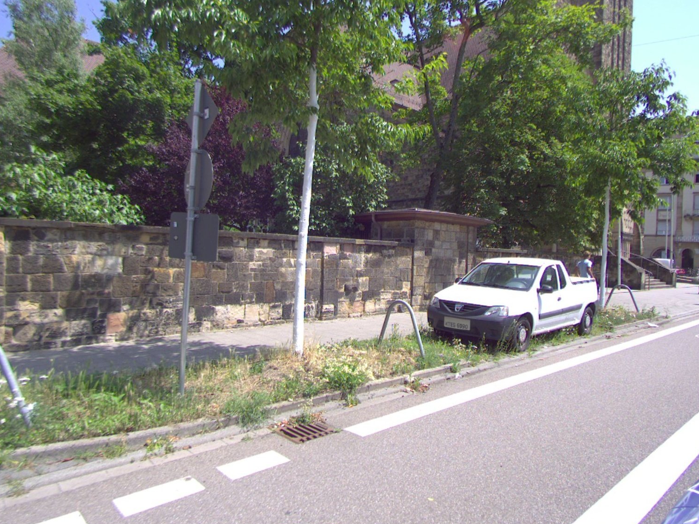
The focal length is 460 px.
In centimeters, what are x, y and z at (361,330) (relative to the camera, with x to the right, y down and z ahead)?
(21, 124, 877)

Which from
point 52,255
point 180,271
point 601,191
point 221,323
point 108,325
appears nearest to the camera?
point 52,255

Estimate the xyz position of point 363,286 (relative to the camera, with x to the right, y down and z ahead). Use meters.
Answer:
(0.31, 0.57, 11.04)

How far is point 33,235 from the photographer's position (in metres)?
6.46

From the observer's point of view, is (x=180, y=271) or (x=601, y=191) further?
(x=601, y=191)

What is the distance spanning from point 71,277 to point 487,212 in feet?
41.3

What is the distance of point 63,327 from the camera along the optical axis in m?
6.76

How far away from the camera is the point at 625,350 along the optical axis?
26.8ft

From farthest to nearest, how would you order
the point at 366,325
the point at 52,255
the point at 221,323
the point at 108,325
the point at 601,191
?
the point at 601,191
the point at 366,325
the point at 221,323
the point at 108,325
the point at 52,255

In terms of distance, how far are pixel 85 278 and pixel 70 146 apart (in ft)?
36.3

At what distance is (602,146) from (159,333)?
11.1 meters

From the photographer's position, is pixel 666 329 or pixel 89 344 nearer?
pixel 89 344

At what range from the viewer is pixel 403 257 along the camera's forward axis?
12003 millimetres

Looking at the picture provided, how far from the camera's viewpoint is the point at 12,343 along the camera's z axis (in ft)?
20.7

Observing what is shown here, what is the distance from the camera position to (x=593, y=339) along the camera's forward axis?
30.7 ft

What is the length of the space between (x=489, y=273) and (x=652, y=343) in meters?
3.12

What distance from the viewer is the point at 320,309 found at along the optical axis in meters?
10.0

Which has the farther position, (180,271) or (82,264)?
(180,271)

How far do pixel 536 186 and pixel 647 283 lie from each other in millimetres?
11989

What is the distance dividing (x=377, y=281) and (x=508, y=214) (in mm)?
9099

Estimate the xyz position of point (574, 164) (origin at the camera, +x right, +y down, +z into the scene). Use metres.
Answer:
(6.89, -2.90, 14.43)

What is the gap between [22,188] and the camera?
977cm

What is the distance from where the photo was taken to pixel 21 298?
639 cm
